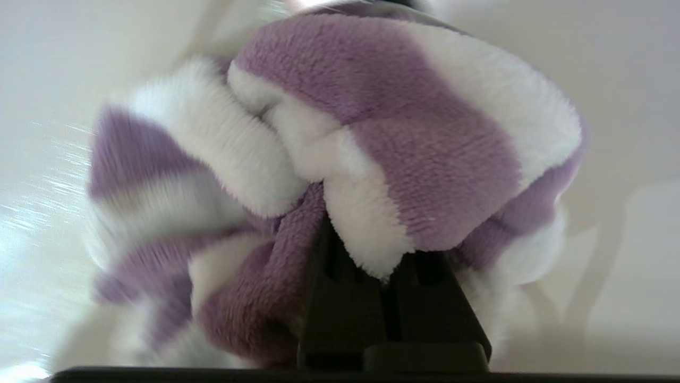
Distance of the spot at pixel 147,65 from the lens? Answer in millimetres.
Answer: 132mm
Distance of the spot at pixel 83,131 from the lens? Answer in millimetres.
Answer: 139mm
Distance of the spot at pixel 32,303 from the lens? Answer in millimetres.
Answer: 162mm
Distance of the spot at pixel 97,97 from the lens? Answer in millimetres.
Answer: 135mm
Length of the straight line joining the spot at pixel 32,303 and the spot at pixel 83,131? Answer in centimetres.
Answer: 9.1cm
